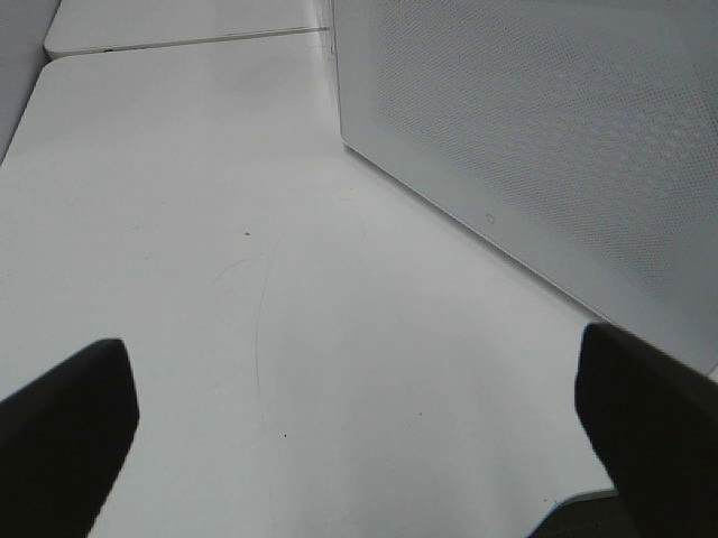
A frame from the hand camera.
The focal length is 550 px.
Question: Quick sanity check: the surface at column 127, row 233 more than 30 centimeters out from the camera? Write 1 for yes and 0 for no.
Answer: 1

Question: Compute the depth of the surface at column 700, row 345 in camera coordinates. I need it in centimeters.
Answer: Around 33.0 centimeters.

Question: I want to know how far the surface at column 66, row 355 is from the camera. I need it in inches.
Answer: Close to 16.0 inches.

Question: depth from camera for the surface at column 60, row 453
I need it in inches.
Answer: I'd estimate 3.7 inches.

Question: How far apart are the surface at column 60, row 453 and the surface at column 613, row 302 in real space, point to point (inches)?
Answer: Close to 13.9 inches.

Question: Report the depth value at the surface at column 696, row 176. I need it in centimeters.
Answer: It's roughly 27.3 centimeters from the lens.

